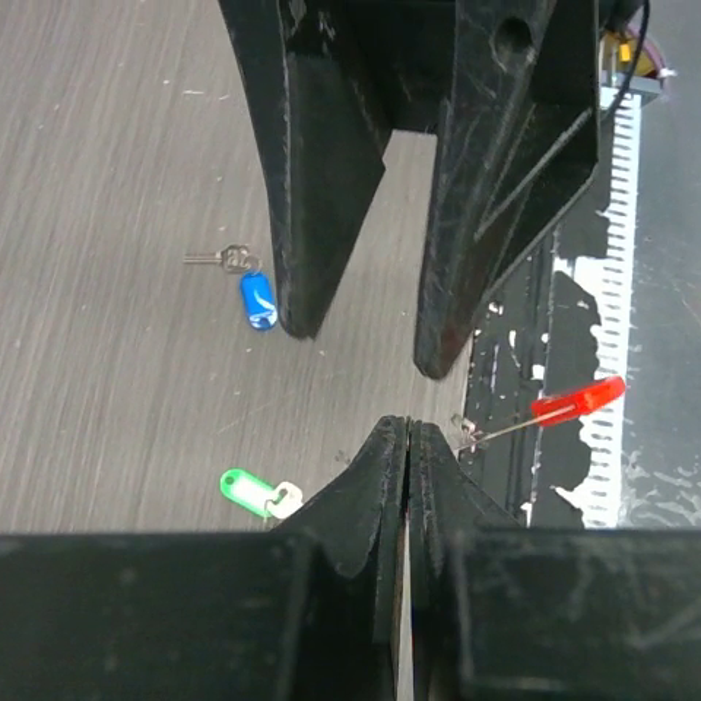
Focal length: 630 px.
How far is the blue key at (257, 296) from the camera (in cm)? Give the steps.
Physical span ≈ 4.8 cm
Edge pixels: (252, 271), (265, 330)
Span in pixels = √((265 − 252)² + (330 − 271)²) = 60 px
Distance from the camera = focal length × physical span / span in pixels = 630 × 4.8 / 60 = 50.4 cm
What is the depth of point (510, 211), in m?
0.164
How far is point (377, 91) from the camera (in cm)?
18.9
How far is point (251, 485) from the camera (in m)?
0.461
